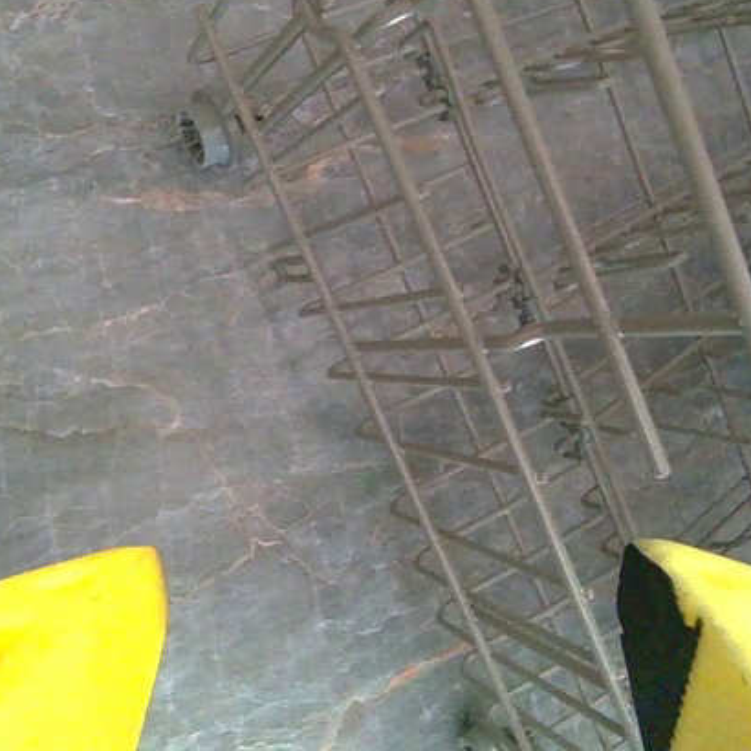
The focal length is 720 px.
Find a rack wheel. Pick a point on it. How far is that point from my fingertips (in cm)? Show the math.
Where the fingertips would meet: pixel (390, 579), depth: about 9.4 cm
Rack wheel: pixel (204, 129), depth: about 30.0 cm
Forward = object depth - fingertip depth = 30.0 - 9.4 = 20.6 cm
Right of the fingertips: about -7.5 cm
Down from the fingertips: about -11.1 cm
Distance = sqrt(forward^2 + right^2 + down^2) = sqrt(20.6^2 + (-7.5)^2 + (-11.1)^2) = 24.6 cm
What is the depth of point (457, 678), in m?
0.37
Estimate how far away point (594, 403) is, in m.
0.43
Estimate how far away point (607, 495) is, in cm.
42.6
